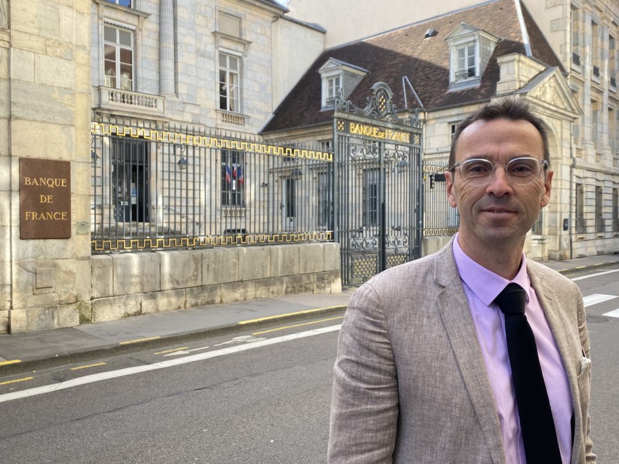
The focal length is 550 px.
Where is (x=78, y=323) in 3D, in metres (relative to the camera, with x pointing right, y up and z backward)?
(-3.55, -1.41, -8.52)

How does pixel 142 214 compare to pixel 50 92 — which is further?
pixel 142 214

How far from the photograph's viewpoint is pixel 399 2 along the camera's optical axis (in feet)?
103

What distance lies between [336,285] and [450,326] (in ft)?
37.4

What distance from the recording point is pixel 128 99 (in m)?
21.3

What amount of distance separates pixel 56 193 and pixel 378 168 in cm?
788

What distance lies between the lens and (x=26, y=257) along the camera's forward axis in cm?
804

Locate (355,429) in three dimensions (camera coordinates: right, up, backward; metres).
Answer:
(0.12, -0.53, -1.48)

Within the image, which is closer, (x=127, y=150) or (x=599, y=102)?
(x=127, y=150)

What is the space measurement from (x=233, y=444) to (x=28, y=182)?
563 centimetres

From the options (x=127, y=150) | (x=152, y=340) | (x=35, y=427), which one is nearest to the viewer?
(x=35, y=427)

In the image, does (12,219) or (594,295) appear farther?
(594,295)

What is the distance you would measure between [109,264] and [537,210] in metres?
8.22

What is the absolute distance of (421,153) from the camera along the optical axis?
14791mm

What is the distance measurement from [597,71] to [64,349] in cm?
2849

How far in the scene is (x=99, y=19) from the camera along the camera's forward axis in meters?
21.4

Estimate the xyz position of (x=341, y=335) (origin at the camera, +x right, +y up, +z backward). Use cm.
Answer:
(9, -30, -158)

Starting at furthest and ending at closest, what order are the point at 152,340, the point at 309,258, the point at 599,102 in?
the point at 599,102 → the point at 309,258 → the point at 152,340

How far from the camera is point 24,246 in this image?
8007 millimetres

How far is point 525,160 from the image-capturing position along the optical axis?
161 cm

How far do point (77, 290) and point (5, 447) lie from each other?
14.9 feet

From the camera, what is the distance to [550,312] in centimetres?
168

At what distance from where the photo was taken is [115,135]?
8913 mm
